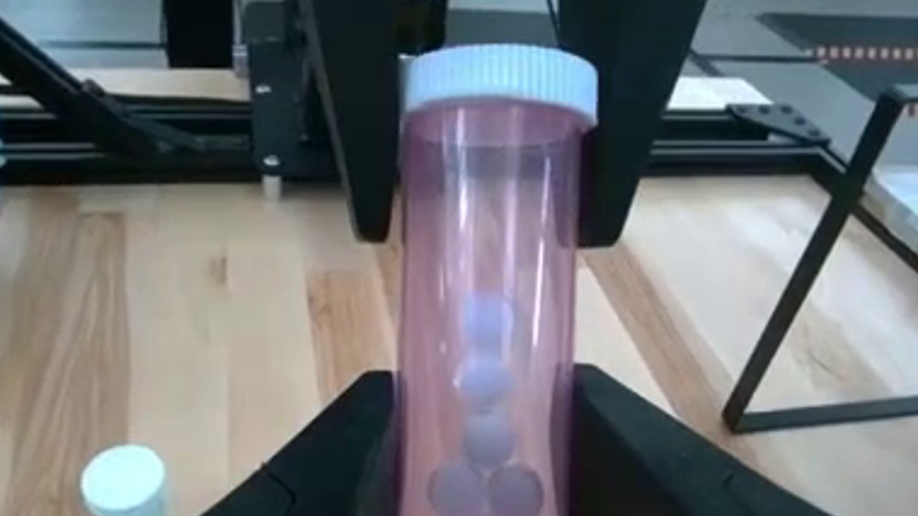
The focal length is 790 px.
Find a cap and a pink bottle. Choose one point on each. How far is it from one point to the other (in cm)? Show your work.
Cap: pixel (124, 473), depth ≈ 26.0 cm
Pink bottle: pixel (500, 98), depth ≈ 9.2 cm
Offset across the image ≈ 13.5 cm
Depth offset = 26.0 − 9.2 = 16.8 cm
Distance = √(offset across the image² + depth offset²) = √(13.5² + 16.8²) = 21.6 cm
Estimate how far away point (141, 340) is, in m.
0.399
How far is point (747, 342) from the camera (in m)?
0.441
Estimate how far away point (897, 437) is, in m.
0.393
